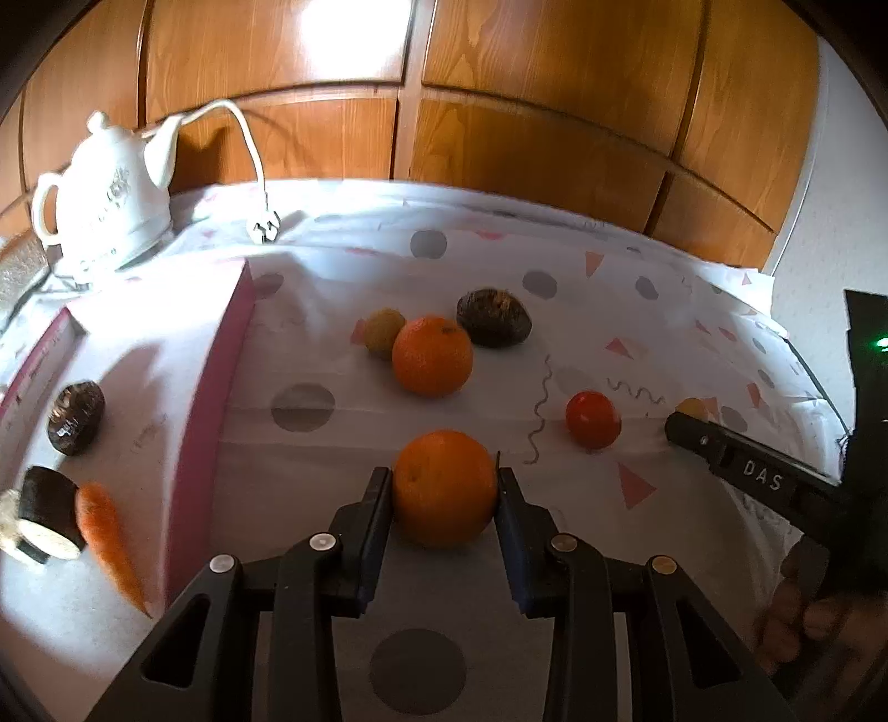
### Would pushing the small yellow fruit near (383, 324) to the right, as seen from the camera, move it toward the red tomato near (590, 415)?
yes

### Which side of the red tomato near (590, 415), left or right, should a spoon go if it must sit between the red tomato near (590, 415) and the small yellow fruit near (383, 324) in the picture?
left

